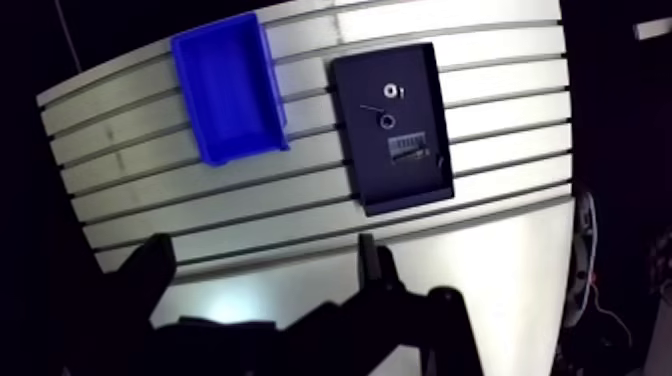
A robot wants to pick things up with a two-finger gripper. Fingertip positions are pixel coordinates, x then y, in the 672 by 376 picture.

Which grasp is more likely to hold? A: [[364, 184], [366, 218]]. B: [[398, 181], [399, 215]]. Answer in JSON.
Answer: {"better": "B", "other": "off_balance"}

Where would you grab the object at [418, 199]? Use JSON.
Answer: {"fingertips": [[425, 138], [455, 133]]}

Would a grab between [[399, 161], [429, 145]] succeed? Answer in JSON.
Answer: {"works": false, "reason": "finger_hits_object"}

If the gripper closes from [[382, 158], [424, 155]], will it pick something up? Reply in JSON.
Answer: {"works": false, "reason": "finger_hits_object"}

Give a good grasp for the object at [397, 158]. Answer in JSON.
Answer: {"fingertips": [[403, 135], [417, 174]]}

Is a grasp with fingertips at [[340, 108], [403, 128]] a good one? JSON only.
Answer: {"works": true}

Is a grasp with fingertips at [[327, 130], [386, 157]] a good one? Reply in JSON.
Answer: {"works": false, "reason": "misses"}

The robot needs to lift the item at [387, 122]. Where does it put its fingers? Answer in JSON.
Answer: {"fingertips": [[373, 92], [394, 135]]}

